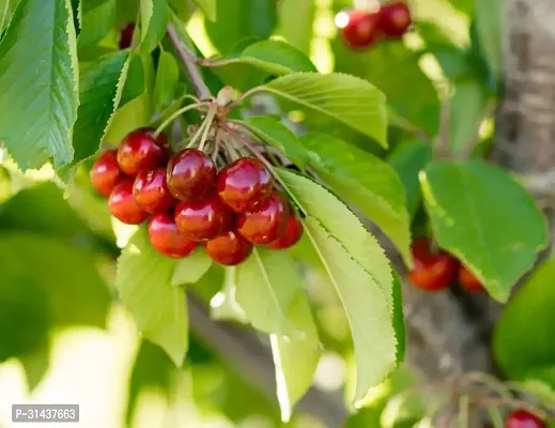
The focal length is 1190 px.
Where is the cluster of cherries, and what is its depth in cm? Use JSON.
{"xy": [194, 199], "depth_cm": 44.6}
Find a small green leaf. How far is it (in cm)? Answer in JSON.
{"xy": [484, 222], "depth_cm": 58.1}
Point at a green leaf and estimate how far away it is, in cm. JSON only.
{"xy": [351, 276], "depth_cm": 44.3}
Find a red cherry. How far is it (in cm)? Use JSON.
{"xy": [203, 218], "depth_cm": 44.2}
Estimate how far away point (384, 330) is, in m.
0.44
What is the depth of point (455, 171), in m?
0.61
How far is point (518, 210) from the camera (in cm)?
59.3
